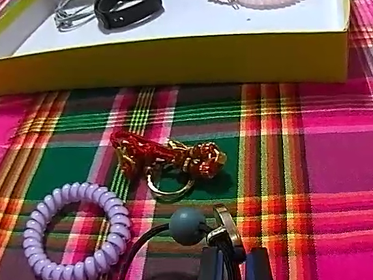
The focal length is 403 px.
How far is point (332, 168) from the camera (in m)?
0.176
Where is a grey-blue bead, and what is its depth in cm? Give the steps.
Location: (186, 226)
Opposite edges: (174, 240), (202, 212)
Size in the image = √((202 − 174)² + (240 − 212)²) = 40 px
Actual size ≈ 1.3 cm
Depth = focal length × actual size ÷ size in the image = 403 × 1.3 ÷ 40 = 13.1 cm
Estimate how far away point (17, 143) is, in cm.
22.5
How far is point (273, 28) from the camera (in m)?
0.259
